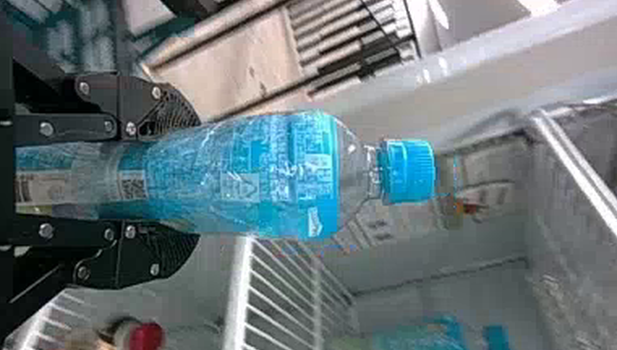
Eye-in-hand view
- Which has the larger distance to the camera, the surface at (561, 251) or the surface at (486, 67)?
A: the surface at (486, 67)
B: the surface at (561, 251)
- B
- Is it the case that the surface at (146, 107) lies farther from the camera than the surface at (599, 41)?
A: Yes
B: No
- B
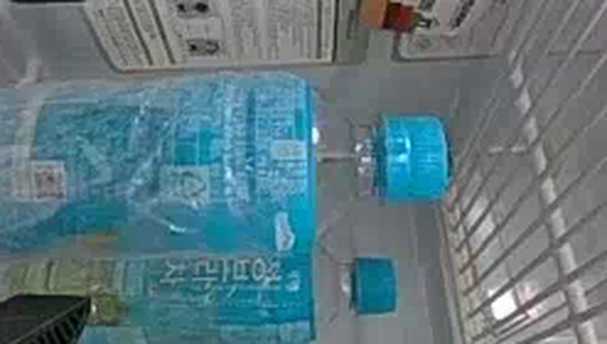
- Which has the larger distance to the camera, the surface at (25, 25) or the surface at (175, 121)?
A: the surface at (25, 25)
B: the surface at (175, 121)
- A
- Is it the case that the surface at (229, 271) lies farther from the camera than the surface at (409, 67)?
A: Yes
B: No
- B
